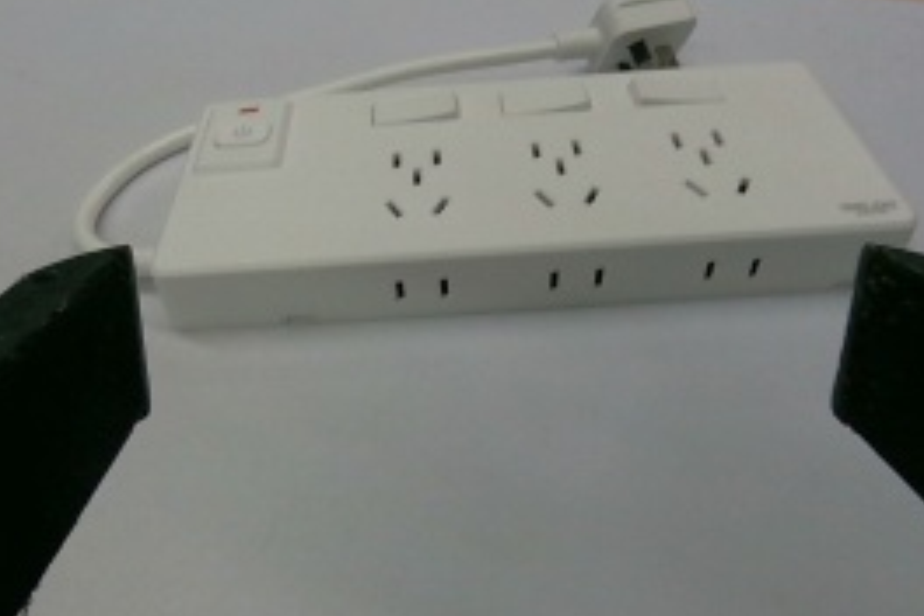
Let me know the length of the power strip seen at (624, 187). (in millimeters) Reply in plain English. Somewhere around 211 mm.
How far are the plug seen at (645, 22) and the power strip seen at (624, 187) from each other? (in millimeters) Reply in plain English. Straight line: 89 mm.
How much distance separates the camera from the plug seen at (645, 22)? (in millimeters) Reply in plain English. The camera is 280 mm from the plug seen at (645, 22).
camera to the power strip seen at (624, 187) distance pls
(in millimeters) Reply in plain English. About 223 mm from the camera.
